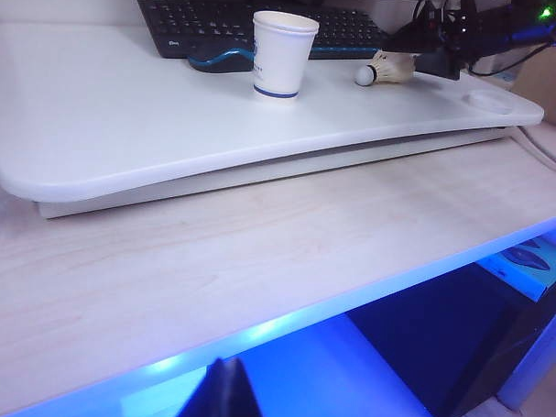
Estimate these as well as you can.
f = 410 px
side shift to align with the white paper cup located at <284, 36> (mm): 20 right
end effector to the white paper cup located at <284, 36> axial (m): 0.41
